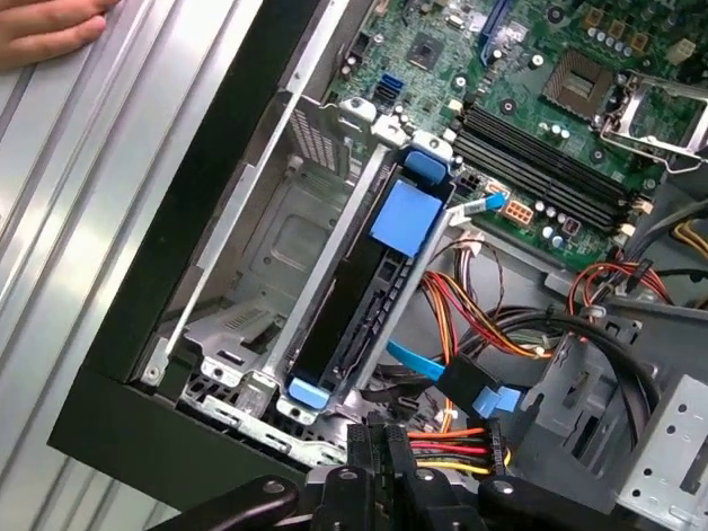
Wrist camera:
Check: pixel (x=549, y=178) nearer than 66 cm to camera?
yes
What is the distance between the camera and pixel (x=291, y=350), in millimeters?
about 193 mm
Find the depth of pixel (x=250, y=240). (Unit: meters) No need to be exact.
about 0.34 m
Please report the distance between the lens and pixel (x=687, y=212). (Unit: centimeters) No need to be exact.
about 32 cm
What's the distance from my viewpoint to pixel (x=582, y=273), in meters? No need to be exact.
about 0.31 m
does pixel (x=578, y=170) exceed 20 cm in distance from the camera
yes
